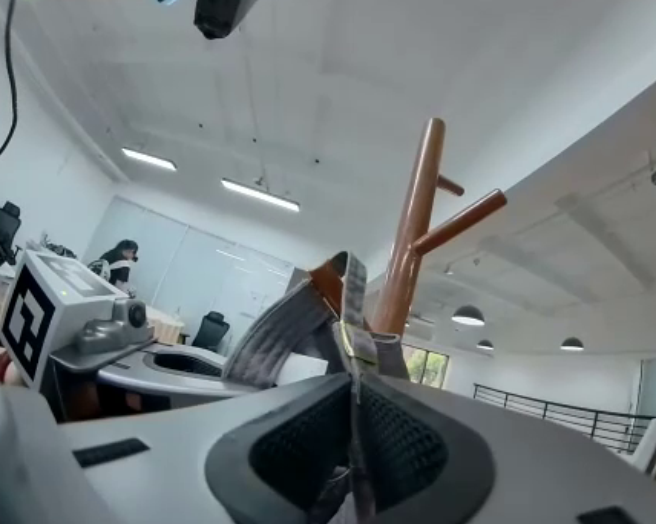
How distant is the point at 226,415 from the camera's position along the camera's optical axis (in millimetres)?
66

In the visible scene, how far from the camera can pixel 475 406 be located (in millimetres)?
66

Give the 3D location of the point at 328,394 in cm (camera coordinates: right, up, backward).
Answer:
(-0.1, -5.5, -8.8)

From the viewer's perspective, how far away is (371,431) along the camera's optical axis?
0.088m

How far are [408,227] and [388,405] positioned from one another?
0.187 metres

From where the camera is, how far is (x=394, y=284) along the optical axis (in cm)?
21.1

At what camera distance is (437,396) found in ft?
0.258

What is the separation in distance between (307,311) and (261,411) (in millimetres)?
81

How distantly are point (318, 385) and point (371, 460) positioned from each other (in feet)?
0.155

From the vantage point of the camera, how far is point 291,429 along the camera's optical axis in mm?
69

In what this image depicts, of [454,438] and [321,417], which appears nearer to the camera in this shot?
[454,438]

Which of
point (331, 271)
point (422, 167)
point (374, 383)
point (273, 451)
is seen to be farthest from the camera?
point (422, 167)

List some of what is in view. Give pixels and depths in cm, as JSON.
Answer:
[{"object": "coat stand", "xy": [414, 224], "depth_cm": 22.8}]

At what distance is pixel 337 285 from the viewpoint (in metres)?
0.149

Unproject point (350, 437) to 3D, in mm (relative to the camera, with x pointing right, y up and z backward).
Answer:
(9, -85, -96)

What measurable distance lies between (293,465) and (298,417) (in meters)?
0.019

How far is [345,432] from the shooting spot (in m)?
0.096

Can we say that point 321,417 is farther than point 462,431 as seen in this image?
Yes
